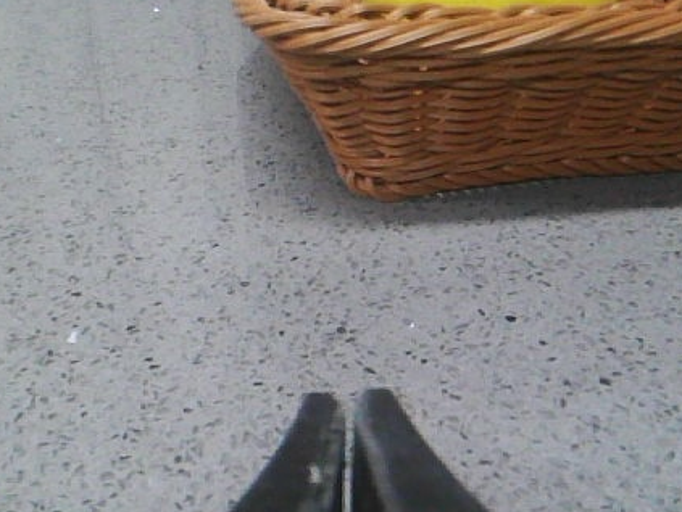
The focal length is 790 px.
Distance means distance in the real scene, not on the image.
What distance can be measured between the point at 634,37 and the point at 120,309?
0.505ft

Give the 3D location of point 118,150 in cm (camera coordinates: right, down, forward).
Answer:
(-8.2, -3.9, 29.4)

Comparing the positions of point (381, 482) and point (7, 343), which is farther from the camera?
point (7, 343)

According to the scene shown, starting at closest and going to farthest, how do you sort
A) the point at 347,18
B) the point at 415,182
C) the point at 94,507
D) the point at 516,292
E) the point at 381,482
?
the point at 381,482, the point at 94,507, the point at 347,18, the point at 516,292, the point at 415,182

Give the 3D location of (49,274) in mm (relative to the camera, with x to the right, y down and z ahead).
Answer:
(-84, 5, 230)

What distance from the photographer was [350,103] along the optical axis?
22.8cm

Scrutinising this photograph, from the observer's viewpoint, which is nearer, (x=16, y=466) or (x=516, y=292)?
(x=16, y=466)

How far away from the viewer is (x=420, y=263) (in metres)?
0.233

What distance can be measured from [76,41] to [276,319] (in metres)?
0.242

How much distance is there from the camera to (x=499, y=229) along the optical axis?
9.77 inches

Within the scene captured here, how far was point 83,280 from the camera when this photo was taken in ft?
0.744

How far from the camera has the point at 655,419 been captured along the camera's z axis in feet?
0.597

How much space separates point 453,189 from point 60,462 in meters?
0.151

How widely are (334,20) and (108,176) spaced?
0.378ft

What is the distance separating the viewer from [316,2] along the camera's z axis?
0.673 ft

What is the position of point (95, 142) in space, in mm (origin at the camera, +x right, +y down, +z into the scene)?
(-92, -43, 299)

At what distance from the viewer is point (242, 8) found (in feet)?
0.705

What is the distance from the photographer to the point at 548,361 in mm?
198

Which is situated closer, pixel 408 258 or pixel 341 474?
pixel 341 474

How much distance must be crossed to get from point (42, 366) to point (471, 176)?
0.469 ft

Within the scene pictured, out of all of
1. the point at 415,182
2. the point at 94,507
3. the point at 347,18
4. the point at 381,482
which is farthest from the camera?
the point at 415,182

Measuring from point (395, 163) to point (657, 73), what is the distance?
0.079 m

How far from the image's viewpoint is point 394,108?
228 millimetres
